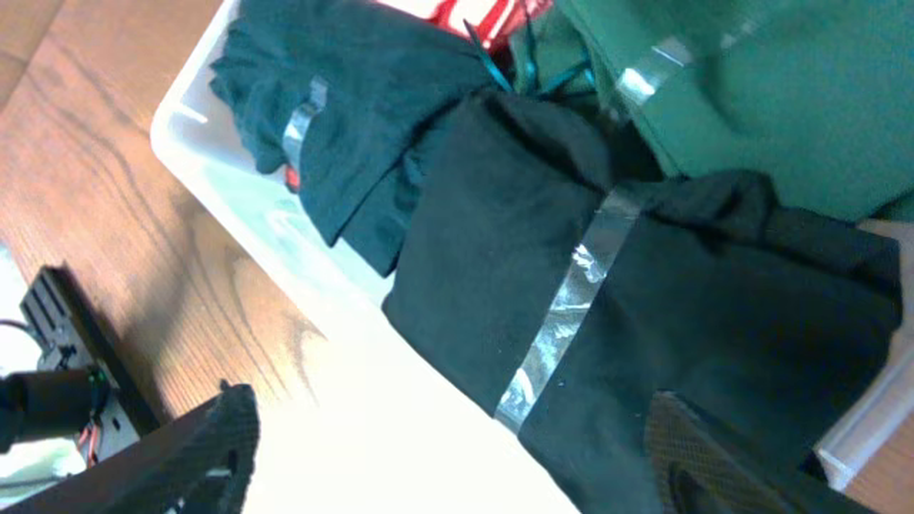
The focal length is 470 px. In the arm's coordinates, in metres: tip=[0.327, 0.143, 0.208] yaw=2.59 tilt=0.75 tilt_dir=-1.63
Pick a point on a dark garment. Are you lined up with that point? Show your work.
Dark garment: pixel (744, 316)
Where the gripper would land, going straight down: (554, 392)
Error right in the picture ≈ 0.066 m
Error up in the picture ≈ 0.026 m
Picture right, in the arm's axes = (cos(yaw), sin(yaw)) = (cos(2.59), sin(2.59)) = (-0.852, 0.524)
Picture up, in the arm's axes = (-sin(yaw), cos(yaw)) = (-0.524, -0.852)
Move = error right × picture right + error up × picture up = 0.066 × (-0.852, 0.524) + 0.026 × (-0.524, -0.852) = (-0.070, 0.012) m
New position = tip + move = (0.327, 0.143) + (-0.070, 0.012) = (0.257, 0.155) m
Distance to move = √((-0.070)² + 0.012²) = 0.071 m
Lined up (within 0.02 m)? 0.071 ≥ 0.02, so no
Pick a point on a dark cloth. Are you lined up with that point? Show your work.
Dark cloth: pixel (397, 69)
Where the gripper would land, going straight down: (554, 392)
Error right in the picture ≈ -0.063 m
Error up in the picture ≈ 0.147 m
Picture right, in the arm's axes = (cos(yaw), sin(yaw)) = (cos(2.59), sin(2.59)) = (-0.852, 0.524)
Picture up, in the arm's axes = (-sin(yaw), cos(yaw)) = (-0.524, -0.852)
Move = error right × picture right + error up × picture up = -0.063 × (-0.852, 0.524) + 0.147 × (-0.524, -0.852) = (-0.023, -0.158) m
New position = tip + move = (0.327, 0.143) + (-0.023, -0.158) = (0.304, -0.015) m
Distance to move = √((-0.023)² + (-0.158)²) = 0.160 m
Lined up (within 0.02 m)? 0.160 ≥ 0.02, so no
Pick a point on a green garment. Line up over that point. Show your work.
Green garment: pixel (789, 104)
Where the gripper would land, going straight down: (554, 392)
Error right in the picture ≈ 0.086 m
Error up in the picture ≈ 0.096 m
Picture right, in the arm's axes = (cos(yaw), sin(yaw)) = (cos(2.59), sin(2.59)) = (-0.852, 0.524)
Picture up, in the arm's axes = (-sin(yaw), cos(yaw)) = (-0.524, -0.852)
Move = error right × picture right + error up × picture up = 0.086 × (-0.852, 0.524) + 0.096 × (-0.524, -0.852) = (-0.124, -0.037) m
New position = tip + move = (0.327, 0.143) + (-0.124, -0.037) = (0.203, 0.106) m
Distance to move = √((-0.124)² + (-0.037)²) = 0.129 m
Lined up to begin with (within 0.02 m)? 0.129 ≥ 0.02, so no
